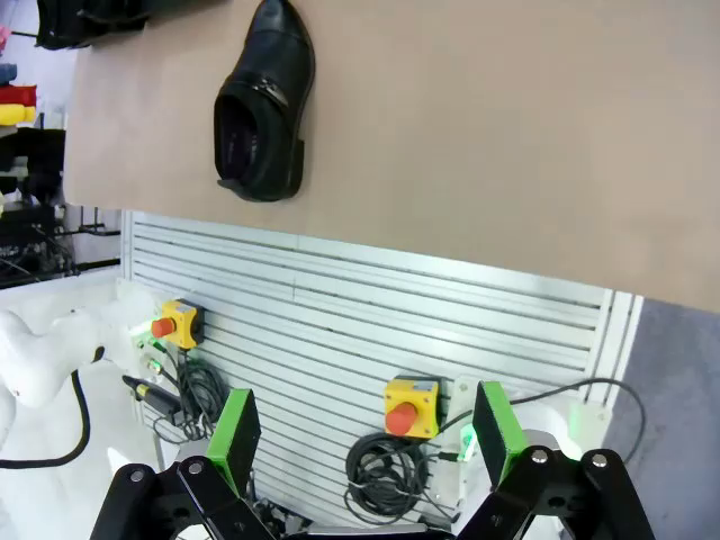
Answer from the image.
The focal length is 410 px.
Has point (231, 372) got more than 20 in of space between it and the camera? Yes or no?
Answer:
yes
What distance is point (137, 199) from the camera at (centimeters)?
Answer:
The camera is 63.3 cm from point (137, 199).
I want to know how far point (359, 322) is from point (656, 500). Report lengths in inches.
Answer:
Looks like 59.0 in.
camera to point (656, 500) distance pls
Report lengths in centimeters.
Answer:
The depth is 112.9 cm.
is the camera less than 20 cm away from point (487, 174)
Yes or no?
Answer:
no
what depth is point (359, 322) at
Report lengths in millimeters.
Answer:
Looks like 643 mm.
